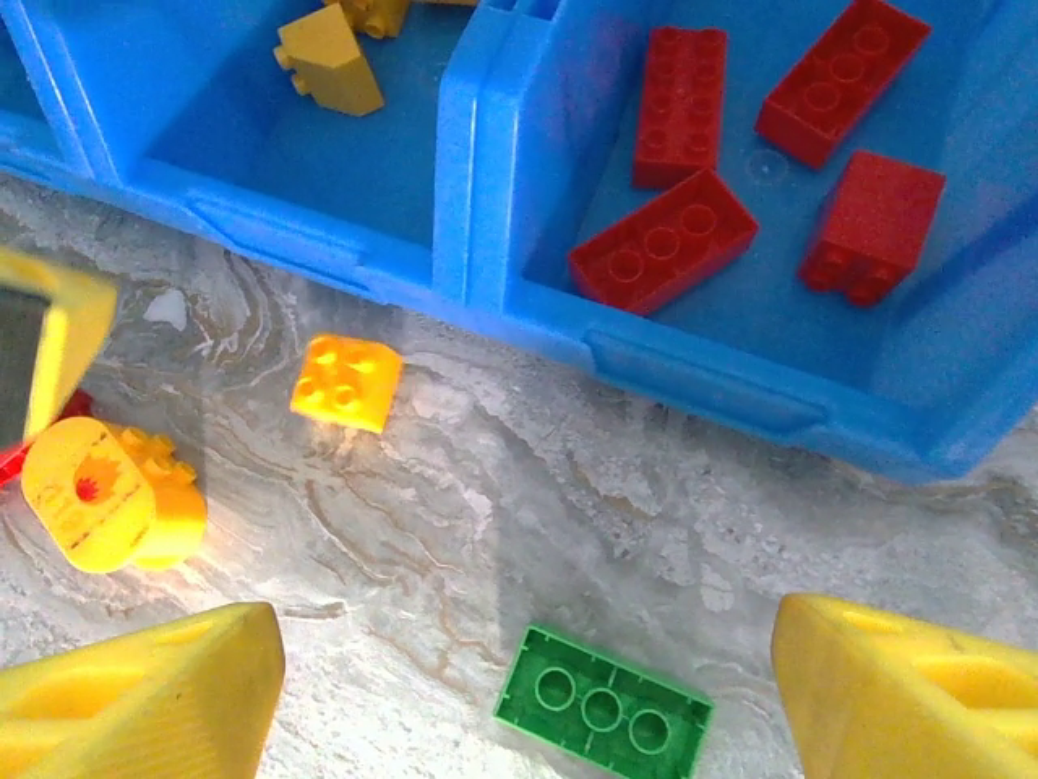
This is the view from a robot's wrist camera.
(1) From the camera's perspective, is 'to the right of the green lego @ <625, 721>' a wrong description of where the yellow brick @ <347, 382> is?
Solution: yes
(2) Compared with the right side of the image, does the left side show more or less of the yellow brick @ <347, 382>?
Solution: more
